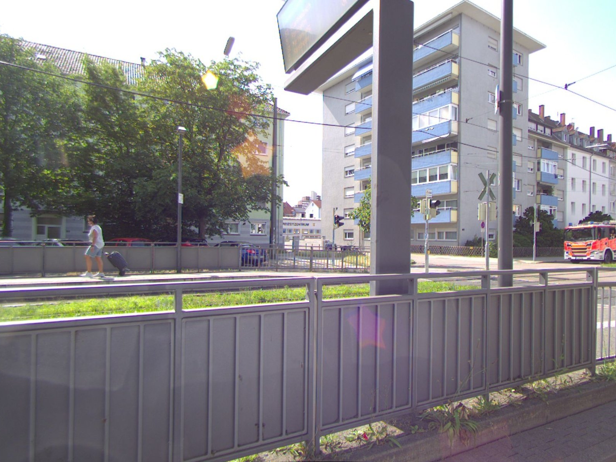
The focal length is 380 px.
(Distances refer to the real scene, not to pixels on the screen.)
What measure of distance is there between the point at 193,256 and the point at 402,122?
11.5 meters

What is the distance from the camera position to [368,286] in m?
10.7

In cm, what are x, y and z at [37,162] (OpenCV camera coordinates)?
(-1357, -331, 1974)

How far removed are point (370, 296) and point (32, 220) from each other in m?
33.7

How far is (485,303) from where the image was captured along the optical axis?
816 centimetres

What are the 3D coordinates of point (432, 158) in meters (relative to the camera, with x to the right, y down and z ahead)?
(12.25, -6.86, 36.77)

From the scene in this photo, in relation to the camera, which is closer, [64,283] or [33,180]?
[64,283]

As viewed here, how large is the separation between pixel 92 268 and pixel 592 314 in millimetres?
12605

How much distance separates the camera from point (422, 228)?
3947cm

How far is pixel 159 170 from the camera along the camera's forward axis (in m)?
19.6

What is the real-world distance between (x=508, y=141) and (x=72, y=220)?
37.4m

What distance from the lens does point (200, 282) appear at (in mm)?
10638

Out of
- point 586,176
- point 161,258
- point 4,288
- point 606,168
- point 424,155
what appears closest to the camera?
point 4,288

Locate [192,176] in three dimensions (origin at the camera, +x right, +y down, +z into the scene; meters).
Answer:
(-6.15, -2.76, 20.53)

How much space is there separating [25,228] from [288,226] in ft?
142

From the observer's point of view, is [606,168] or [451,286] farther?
[606,168]

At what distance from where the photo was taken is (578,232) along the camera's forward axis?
28.6 metres

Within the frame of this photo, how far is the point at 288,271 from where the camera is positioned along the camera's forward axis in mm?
12131

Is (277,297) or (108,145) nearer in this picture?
(277,297)

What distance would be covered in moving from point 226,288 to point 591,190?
62.0 m

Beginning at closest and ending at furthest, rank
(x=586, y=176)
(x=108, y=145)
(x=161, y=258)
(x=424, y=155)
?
1. (x=161, y=258)
2. (x=108, y=145)
3. (x=424, y=155)
4. (x=586, y=176)

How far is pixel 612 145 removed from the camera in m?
69.7

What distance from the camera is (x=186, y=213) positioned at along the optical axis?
2590 cm
